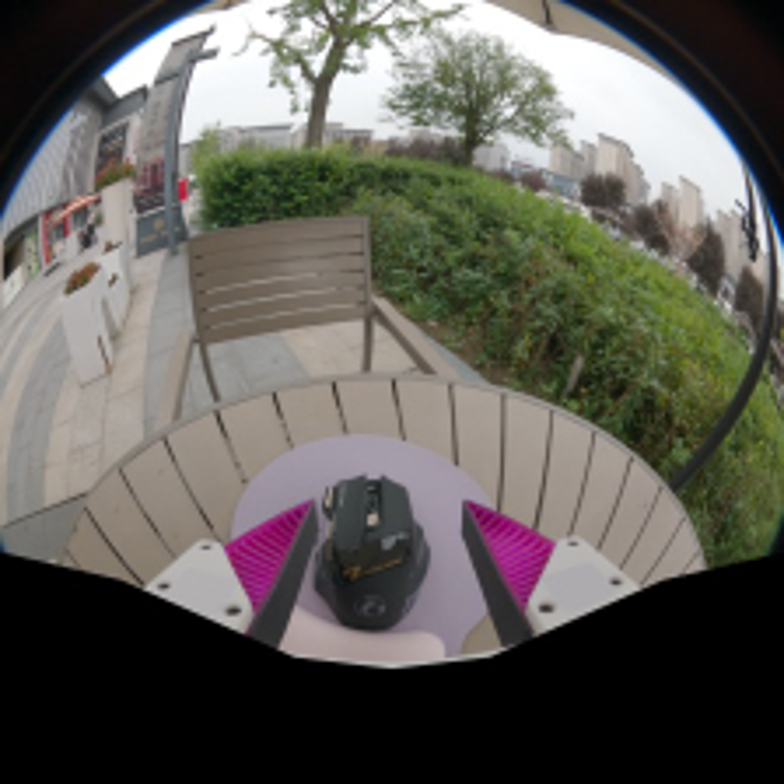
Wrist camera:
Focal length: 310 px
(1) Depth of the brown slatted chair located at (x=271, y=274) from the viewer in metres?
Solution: The depth is 0.695 m.
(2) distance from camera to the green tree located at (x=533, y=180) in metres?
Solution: Maybe 3.744 m.
